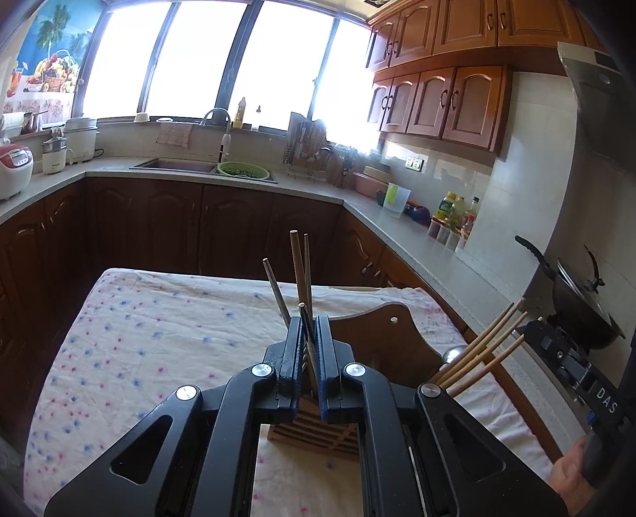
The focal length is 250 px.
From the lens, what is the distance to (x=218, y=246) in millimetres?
1226

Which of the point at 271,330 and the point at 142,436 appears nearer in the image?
the point at 142,436

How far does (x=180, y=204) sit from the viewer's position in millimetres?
1069

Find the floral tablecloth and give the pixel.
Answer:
(151,338)

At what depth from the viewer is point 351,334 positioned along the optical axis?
21.2 cm

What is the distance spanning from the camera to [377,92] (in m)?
1.420

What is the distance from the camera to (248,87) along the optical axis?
1438mm

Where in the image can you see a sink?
(175, 165)

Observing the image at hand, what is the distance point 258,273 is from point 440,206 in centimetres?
107.4

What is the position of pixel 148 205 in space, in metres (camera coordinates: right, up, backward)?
(-0.787, 0.280, -1.020)

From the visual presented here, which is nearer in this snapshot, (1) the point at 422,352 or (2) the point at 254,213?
(1) the point at 422,352

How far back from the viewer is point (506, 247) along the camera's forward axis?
0.651m

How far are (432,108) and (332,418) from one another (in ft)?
4.455

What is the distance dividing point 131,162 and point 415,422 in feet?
5.281

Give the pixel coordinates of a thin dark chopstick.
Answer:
(306, 318)

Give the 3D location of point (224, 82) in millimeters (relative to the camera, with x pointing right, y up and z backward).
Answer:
(-590, 1298, -1367)

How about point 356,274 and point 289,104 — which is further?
point 289,104

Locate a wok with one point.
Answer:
(584, 314)

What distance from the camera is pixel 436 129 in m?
0.921

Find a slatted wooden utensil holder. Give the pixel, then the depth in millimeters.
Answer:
[314,426], 188 millimeters

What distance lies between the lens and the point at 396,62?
3.354 feet

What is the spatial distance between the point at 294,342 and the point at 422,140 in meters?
1.452

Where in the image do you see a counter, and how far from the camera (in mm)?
(398,239), 855 mm
